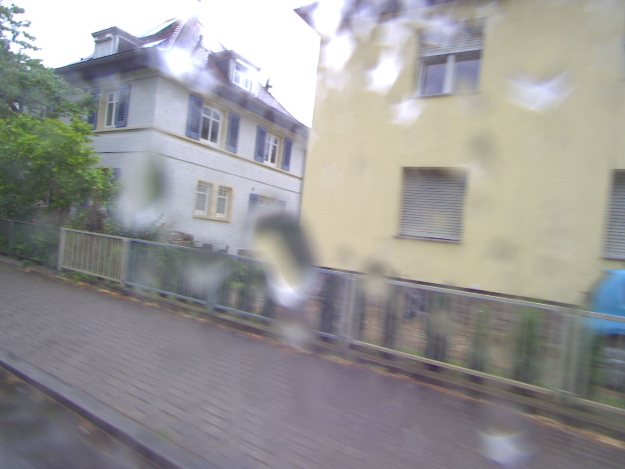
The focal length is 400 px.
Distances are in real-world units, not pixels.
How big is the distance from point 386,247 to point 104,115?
12.6 m

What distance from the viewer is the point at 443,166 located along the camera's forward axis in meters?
8.26

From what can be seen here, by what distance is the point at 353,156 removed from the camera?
369 inches

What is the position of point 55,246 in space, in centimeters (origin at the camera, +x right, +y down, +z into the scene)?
(-563, 26, 896)

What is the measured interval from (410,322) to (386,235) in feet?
6.49

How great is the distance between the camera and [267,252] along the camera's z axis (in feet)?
61.9

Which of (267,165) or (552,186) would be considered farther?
(267,165)

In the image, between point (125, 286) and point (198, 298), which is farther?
point (125, 286)

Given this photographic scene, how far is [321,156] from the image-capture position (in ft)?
32.2

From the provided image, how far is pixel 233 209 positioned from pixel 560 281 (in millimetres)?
12693

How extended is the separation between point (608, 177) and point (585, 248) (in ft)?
4.06

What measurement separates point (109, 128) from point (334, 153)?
10163 millimetres

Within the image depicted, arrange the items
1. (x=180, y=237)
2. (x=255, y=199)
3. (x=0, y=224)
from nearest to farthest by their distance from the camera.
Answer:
(x=0, y=224), (x=180, y=237), (x=255, y=199)

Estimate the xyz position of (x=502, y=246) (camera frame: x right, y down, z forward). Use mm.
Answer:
(3698, 230, 7590)

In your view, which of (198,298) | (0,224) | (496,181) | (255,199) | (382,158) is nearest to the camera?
(198,298)

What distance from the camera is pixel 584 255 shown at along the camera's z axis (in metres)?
6.88

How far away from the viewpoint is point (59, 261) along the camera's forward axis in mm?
8585

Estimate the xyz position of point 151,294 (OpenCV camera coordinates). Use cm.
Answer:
(-295, 105, 740)

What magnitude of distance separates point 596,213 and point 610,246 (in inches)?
26.0

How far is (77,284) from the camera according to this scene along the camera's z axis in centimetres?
787

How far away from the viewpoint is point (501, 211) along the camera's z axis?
300 inches

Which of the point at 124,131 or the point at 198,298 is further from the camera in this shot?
the point at 124,131

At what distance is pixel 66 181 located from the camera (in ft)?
32.4
